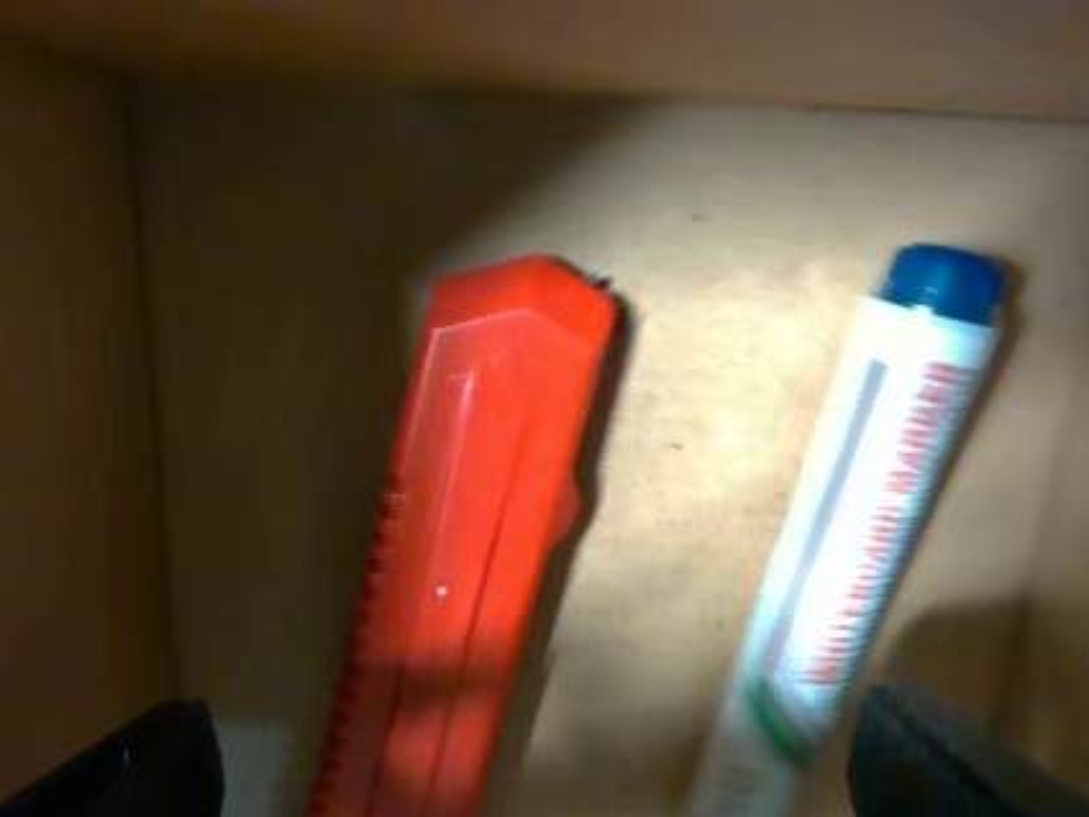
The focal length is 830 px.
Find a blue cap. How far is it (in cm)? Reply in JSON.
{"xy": [946, 280], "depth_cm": 10.0}
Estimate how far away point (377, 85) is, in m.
0.10
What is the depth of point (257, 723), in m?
0.14
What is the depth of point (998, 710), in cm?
12.3
